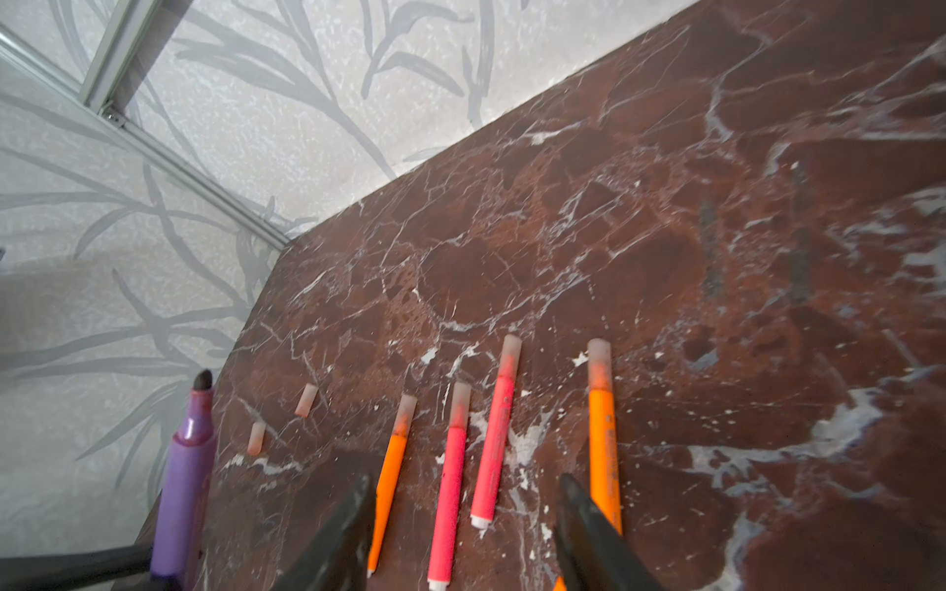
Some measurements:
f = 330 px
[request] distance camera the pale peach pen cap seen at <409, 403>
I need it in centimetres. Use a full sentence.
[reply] Along the camera's viewing axis, the pale peach pen cap seen at <409, 403> is 31.8 cm out.
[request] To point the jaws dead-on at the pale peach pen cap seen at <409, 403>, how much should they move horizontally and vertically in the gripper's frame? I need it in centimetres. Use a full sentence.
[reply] To center the pale peach pen cap seen at <409, 403> on the tool axis, the gripper moves 4.6 cm to the left and 14.0 cm down.
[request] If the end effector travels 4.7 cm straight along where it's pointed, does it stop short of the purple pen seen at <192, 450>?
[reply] No.
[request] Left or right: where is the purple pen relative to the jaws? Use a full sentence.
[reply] In this image, the purple pen sits on the gripper's left.
